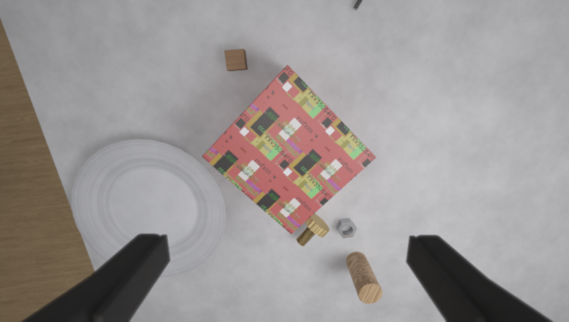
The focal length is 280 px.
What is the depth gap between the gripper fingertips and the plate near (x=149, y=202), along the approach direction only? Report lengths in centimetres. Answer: about 28.6 centimeters
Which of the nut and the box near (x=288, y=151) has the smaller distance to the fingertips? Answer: the box
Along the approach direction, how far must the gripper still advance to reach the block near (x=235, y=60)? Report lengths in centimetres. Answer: about 26.7 centimeters
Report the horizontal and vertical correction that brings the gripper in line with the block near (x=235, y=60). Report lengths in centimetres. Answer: left 6.3 centimeters and up 8.7 centimeters
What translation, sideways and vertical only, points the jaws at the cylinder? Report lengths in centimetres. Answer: right 10.6 centimeters and down 19.9 centimeters
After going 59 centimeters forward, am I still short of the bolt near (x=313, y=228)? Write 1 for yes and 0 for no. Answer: 0
